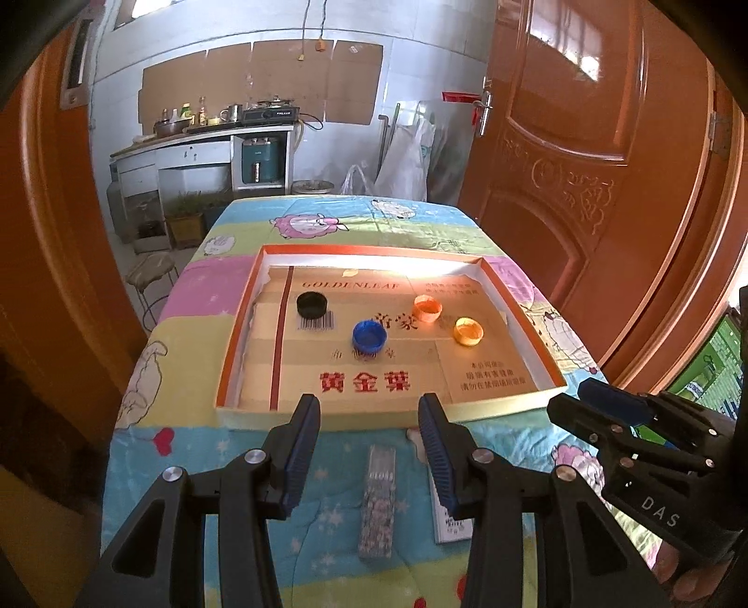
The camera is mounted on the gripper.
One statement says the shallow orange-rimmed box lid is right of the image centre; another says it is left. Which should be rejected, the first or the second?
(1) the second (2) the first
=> (2) the first
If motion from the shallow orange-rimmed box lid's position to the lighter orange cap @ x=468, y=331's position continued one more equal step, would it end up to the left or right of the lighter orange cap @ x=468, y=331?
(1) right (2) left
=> (1) right
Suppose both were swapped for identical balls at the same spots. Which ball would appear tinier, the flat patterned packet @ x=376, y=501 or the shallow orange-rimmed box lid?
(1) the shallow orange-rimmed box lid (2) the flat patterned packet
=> (1) the shallow orange-rimmed box lid
